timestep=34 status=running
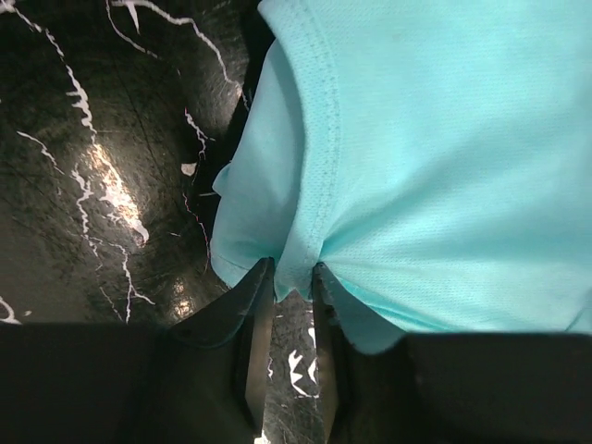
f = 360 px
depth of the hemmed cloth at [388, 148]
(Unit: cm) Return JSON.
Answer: {"estimate_cm": 13.9}
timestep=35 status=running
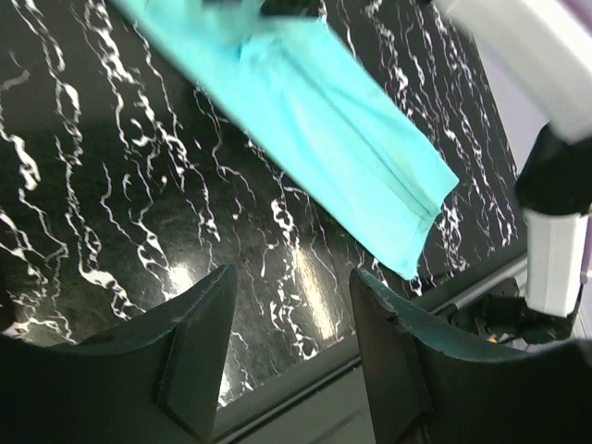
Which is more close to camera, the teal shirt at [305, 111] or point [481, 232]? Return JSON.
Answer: {"estimate": "teal shirt at [305, 111]"}
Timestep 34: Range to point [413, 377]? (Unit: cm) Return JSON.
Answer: {"estimate_cm": 3.3}
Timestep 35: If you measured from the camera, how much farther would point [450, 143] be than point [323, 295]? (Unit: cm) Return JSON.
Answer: {"estimate_cm": 17.7}
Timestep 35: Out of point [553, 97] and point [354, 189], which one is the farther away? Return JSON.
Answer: {"estimate": "point [354, 189]"}
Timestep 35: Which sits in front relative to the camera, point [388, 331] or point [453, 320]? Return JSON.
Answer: {"estimate": "point [388, 331]"}
